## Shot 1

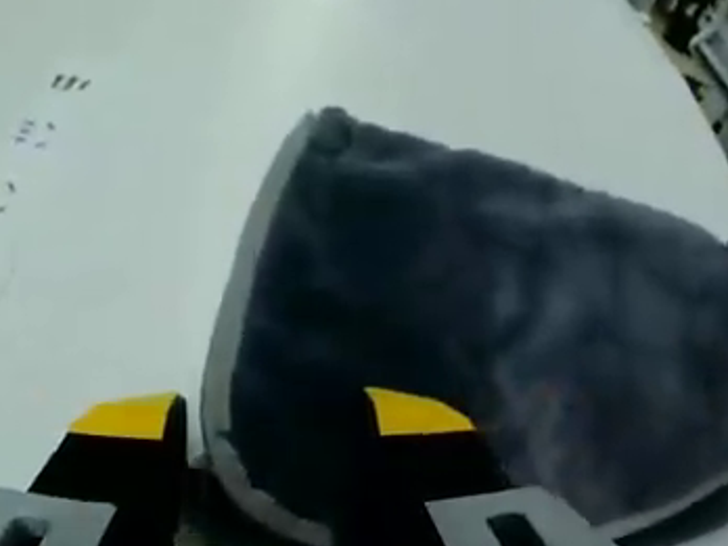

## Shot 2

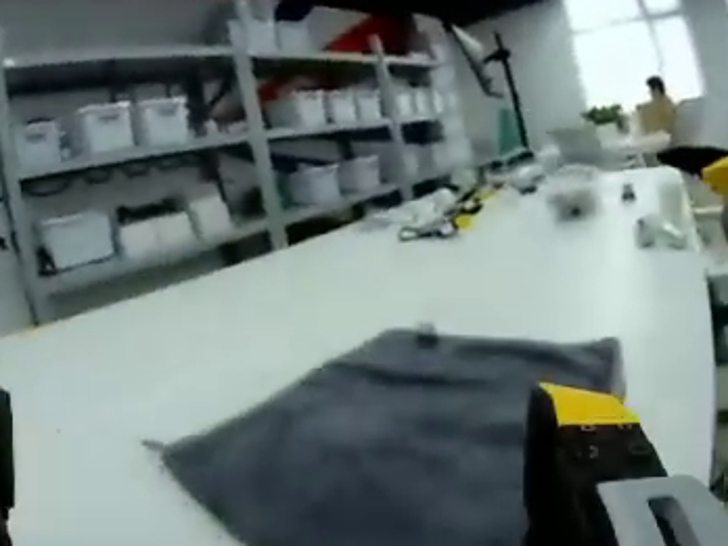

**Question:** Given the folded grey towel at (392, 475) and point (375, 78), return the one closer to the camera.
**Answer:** the folded grey towel at (392, 475)

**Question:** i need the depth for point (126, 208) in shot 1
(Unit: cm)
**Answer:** around 17.7 centimeters

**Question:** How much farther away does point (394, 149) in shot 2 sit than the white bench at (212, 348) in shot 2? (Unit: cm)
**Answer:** around 324.9 centimeters

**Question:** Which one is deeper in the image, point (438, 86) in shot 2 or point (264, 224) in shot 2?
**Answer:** point (438, 86) in shot 2

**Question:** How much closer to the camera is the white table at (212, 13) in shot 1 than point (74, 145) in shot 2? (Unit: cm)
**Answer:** 160.7 centimeters

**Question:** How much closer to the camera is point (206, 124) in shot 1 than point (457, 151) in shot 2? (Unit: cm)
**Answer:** 487.6 centimeters

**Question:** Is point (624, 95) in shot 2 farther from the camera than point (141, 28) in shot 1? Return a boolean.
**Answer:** true

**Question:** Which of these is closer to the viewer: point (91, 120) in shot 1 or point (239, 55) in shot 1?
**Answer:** point (91, 120) in shot 1

